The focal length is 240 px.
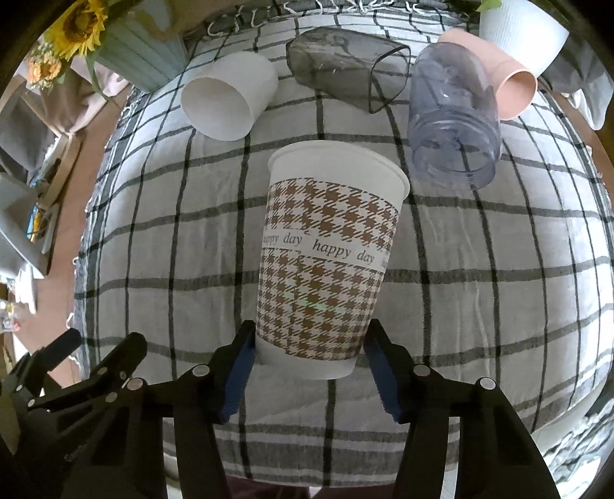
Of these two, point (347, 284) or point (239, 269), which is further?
point (239, 269)

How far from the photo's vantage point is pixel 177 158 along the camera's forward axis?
18.6 centimetres

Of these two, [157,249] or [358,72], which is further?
[157,249]

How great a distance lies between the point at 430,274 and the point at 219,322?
0.143 m

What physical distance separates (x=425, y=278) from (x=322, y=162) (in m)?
0.099

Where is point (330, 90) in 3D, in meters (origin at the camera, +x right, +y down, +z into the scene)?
(0.018, -0.154, 0.169)

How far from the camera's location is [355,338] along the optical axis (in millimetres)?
95

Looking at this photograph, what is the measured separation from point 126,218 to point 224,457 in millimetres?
238

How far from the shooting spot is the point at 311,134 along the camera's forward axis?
16.9 centimetres

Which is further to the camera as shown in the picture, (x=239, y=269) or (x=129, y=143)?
(x=129, y=143)

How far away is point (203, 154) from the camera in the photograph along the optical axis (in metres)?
0.181

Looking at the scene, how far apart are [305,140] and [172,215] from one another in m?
0.127

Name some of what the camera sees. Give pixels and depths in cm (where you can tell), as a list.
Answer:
- checked cloth [479, 288]: 12.9 cm
- white plant pot [517, 30]
- pink cup [506, 84]
- clear jar [453, 114]
- smoky square glass [345, 69]
- flower vase [134, 50]

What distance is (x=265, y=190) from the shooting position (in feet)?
0.539

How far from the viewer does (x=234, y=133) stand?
0.553 ft

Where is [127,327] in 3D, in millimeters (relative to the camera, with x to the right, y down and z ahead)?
(-166, 58, 161)

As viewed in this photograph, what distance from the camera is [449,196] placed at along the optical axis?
0.474 feet

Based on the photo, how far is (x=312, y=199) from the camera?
0.278ft
